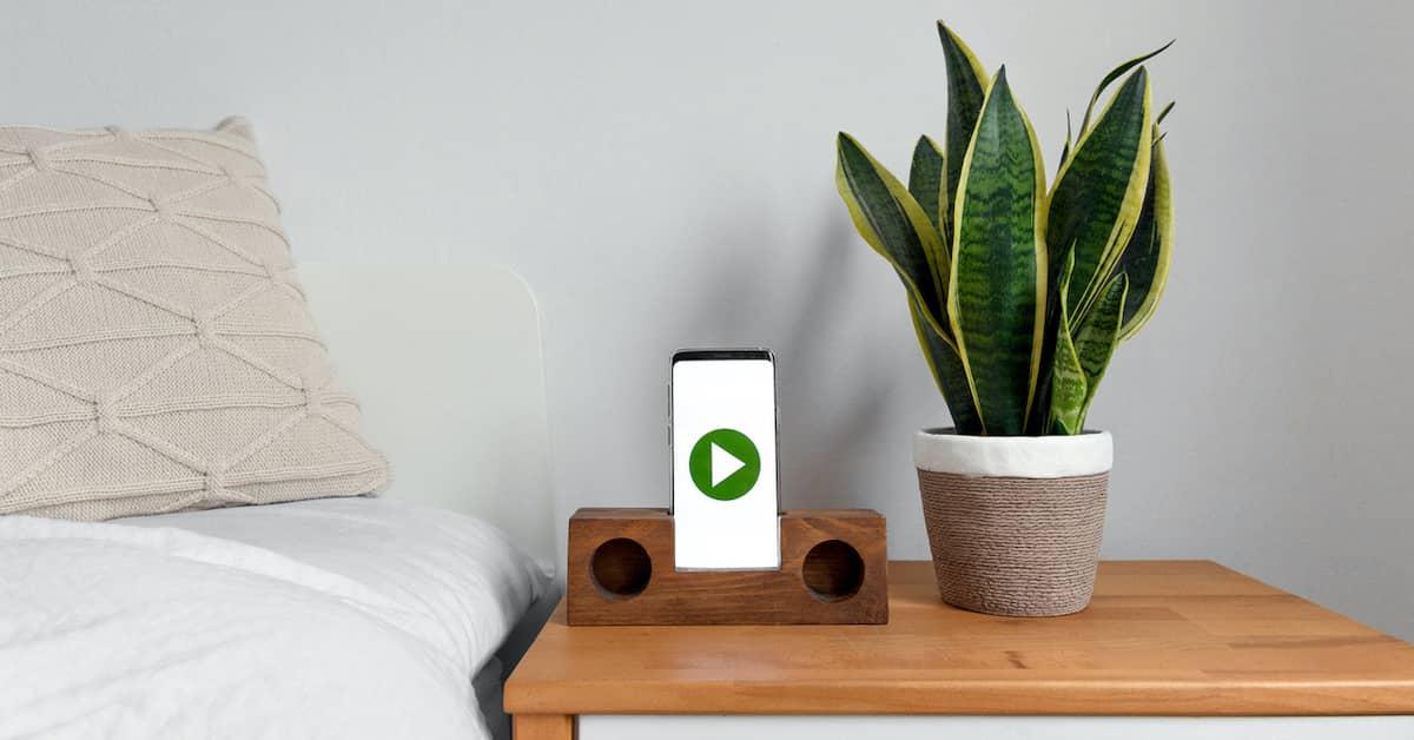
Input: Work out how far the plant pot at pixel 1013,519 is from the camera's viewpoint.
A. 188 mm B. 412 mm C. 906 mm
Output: C
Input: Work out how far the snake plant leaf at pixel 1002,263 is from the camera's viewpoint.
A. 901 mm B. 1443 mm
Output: A
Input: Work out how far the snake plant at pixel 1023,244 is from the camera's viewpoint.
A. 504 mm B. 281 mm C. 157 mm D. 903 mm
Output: D
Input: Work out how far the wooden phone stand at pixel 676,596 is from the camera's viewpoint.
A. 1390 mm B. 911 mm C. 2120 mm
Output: B
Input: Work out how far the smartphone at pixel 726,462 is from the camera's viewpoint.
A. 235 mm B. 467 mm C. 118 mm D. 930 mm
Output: D
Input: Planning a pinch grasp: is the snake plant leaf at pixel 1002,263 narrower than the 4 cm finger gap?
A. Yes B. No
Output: B
